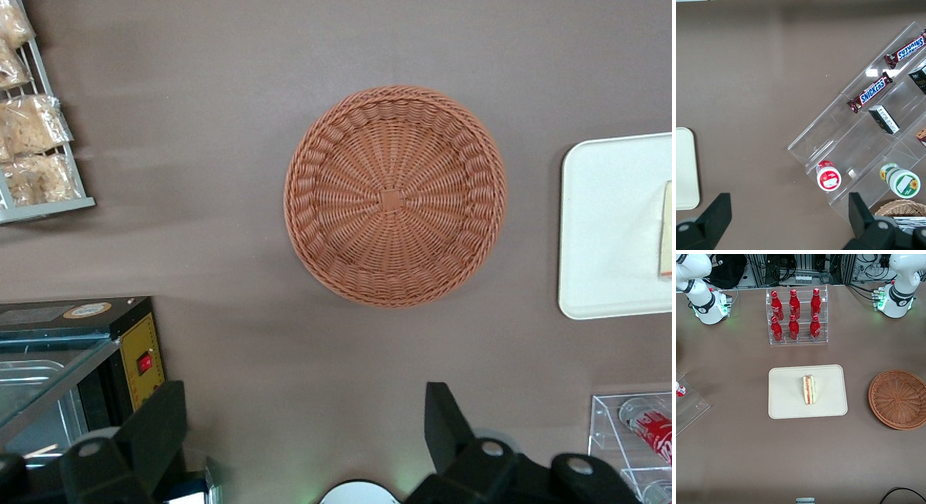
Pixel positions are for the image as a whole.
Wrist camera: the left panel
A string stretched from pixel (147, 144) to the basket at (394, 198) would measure 0.362 metres.
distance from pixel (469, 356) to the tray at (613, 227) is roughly 0.286 metres
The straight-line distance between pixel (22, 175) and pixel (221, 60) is 0.314 metres.
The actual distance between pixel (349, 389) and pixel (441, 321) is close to 0.188 metres.
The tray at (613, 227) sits 0.593 metres from the camera.
